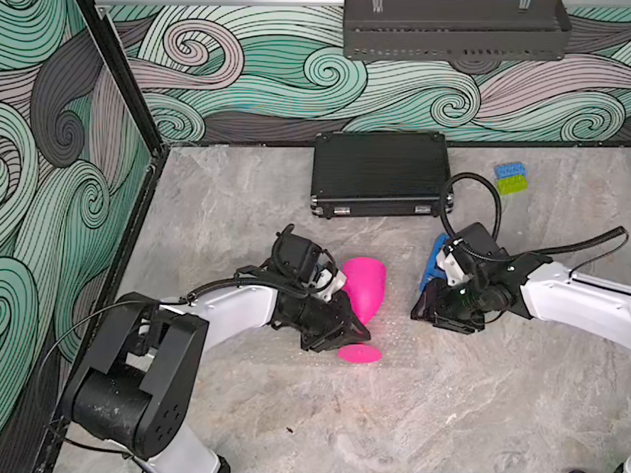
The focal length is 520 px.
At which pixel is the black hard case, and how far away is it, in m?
(390, 164), 1.203 m
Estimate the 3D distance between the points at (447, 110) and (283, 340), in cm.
64.1
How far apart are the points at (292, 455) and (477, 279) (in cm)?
39.9
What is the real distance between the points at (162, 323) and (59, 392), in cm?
57.3
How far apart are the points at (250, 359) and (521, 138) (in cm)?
80.8
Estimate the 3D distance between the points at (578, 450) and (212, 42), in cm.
101.1
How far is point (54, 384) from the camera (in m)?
0.907
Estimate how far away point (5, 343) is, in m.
0.784
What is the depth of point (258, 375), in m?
0.885
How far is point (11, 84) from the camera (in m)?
0.798
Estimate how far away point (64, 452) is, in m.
0.807
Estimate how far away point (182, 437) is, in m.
0.554
